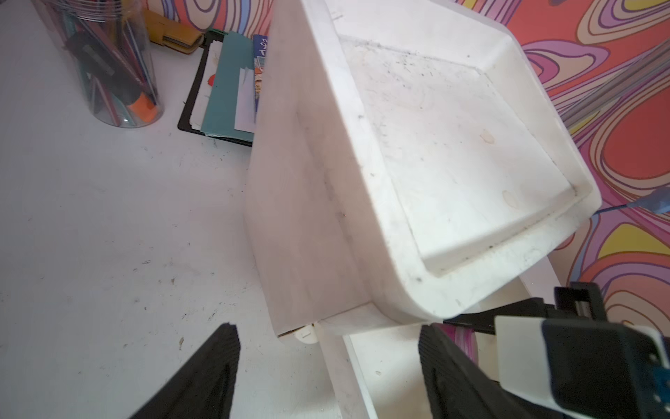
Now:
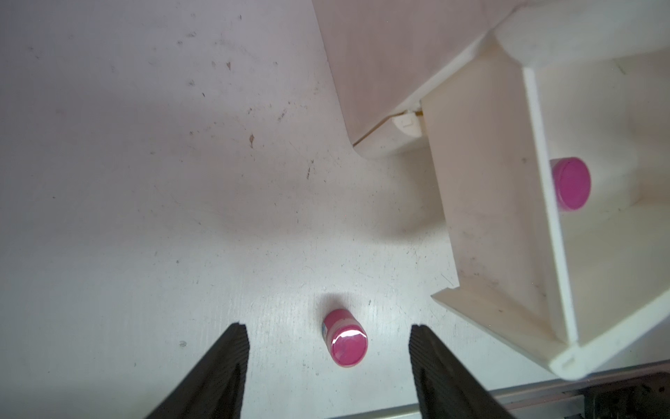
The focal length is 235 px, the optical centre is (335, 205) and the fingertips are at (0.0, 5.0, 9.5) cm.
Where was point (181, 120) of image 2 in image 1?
[119, 335]
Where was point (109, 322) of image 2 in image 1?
out of view
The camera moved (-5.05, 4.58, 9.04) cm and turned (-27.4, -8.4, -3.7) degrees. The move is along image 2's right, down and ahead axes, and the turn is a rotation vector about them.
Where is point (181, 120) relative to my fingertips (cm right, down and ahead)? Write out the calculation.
Same point in image 1: (119, 335)
Lens distortion: small, but non-square pixels can throw off triangulation
Depth by eye ≈ 19.1 cm
Right of the camera ≈ -12.6 cm
Down from the camera ≈ -6.5 cm
From the fingertips = (right, down, depth) - fingertips = (-12.6, -6.5, 19.1) - (0.0, 5.0, 9.5) = (-12.6, -11.5, 9.6) cm
Would closing now pinch that exact spot? no
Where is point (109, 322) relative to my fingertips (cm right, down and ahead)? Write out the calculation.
Same point in image 1: out of view, so can't triangulate
Depth by eye ≈ 17.6 cm
Right of the camera ≈ -17.0 cm
Down from the camera ≈ 8.2 cm
From the fingertips = (right, down, depth) - fingertips = (-17.0, 8.2, 17.6) - (0.0, 5.0, 9.5) = (-17.0, 3.2, 8.1) cm
Would closing now pinch that exact spot? no
